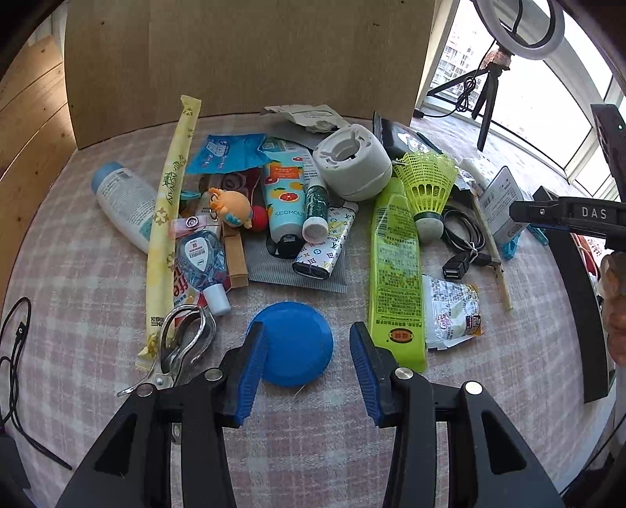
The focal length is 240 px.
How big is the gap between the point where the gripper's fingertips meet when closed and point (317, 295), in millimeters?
30

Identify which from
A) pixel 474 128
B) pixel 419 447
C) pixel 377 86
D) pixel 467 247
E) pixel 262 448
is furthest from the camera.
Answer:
pixel 474 128

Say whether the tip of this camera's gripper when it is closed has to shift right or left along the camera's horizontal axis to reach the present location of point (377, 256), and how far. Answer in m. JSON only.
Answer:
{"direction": "right", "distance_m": 0.048}

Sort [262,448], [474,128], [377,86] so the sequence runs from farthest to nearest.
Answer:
1. [474,128]
2. [377,86]
3. [262,448]

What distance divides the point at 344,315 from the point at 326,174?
9.8 cm

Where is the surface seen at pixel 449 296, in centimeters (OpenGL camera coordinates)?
(10.5, -2.3, -15.6)

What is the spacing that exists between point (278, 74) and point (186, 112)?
0.136 meters

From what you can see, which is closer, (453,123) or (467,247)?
(467,247)

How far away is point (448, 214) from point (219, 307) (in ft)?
0.716

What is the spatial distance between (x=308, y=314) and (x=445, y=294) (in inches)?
4.09

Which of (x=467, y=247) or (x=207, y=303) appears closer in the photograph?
(x=207, y=303)

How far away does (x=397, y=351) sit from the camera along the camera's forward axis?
0.137 m

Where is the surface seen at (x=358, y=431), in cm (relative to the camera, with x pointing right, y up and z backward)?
(2.9, -9.8, -11.5)

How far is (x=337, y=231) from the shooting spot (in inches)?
6.07

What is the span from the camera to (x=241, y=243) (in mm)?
164

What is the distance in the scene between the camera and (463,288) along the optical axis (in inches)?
6.26

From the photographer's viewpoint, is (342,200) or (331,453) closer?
(331,453)

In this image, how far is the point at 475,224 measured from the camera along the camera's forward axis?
0.656 feet

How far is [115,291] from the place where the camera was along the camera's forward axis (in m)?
0.136

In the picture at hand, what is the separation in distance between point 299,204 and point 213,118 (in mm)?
219

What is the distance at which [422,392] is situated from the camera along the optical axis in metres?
0.065

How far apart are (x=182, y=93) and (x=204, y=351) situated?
0.313 meters

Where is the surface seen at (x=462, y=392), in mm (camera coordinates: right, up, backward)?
(53, -44, -63)

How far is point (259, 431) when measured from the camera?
0.361 ft

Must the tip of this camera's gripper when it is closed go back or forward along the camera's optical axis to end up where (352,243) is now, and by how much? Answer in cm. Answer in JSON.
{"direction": "forward", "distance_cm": 4.9}

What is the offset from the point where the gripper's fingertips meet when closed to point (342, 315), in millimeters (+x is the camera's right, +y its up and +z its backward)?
(22, 2, -21)

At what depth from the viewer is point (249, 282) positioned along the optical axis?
0.507 feet
